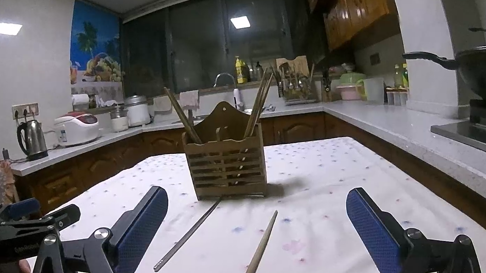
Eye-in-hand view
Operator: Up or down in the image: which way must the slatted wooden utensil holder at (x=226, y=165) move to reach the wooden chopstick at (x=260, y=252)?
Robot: down
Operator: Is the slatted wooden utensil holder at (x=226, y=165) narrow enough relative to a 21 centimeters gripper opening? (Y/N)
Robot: Y
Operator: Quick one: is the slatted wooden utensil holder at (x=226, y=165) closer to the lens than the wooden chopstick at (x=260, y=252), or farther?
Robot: farther
